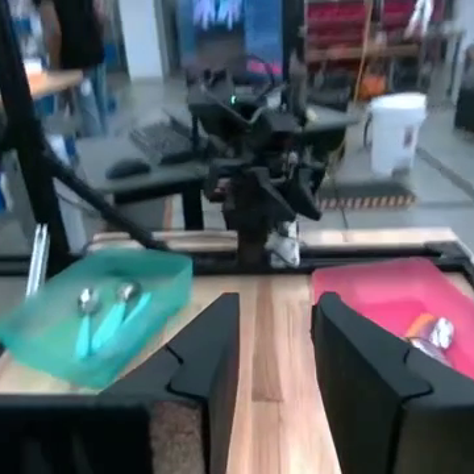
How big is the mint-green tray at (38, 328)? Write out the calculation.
True size: about 27.9 cm
Edge pixels: (32, 366), (184, 257)
Apparent size = sqrt((184 - 32)^2 + (366 - 257)^2) = 187 px
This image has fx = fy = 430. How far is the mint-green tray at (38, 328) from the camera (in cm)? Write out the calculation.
Distance from the camera = focal length * true size / apparent size = 430 * 27.9 / 187 = 64.2 cm
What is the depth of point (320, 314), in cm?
9.5
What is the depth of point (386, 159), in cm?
344.2
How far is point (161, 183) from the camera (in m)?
1.097
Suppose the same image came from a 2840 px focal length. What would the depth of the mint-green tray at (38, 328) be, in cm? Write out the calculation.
Distance from the camera = focal length * true size / apparent size = 2840 * 27.9 / 187 = 423.7 cm
